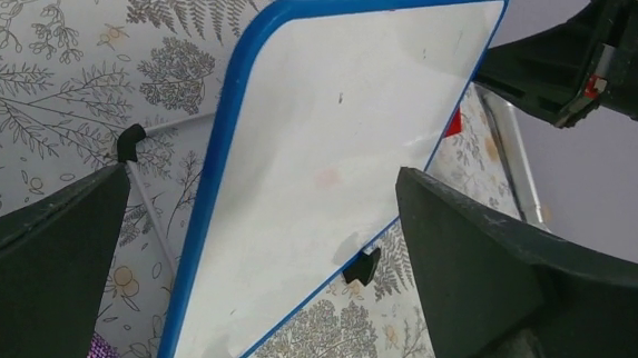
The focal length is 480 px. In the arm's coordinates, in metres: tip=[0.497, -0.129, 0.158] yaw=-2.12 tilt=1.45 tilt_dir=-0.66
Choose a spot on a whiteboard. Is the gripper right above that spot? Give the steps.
Whiteboard: pixel (347, 80)
Where the gripper would land: (231, 190)
Gap right in the picture ~ 0.037 m
Gap up in the picture ~ 0.049 m
Picture right, in the arm's axes = (cos(yaw), sin(yaw)) = (cos(-2.12), sin(-2.12)) = (-0.522, -0.853)
Picture up, in the arm's axes = (-sin(yaw), cos(yaw)) = (0.853, -0.522)
Move = gap right * picture right + gap up * picture up = 0.037 * (-0.522, -0.853) + 0.049 * (0.853, -0.522) = (0.022, -0.057) m
Target = tip + move = (0.497, -0.129) + (0.022, -0.057) = (0.519, -0.186) m
Length of the move = sqrt(0.022**2 + (-0.057)**2) = 0.061 m
Lined up (within 0.02 m)? 0.061 >= 0.02, so no
